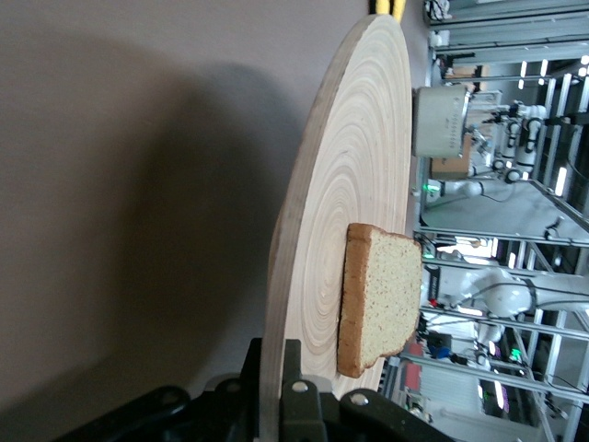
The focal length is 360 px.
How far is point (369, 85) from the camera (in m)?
0.218
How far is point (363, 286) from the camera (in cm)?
25.4
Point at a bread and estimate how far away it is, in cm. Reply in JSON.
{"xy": [376, 294], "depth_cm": 26.9}
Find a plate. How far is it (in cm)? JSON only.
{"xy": [341, 202], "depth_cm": 23.4}
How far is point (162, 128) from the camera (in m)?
0.168
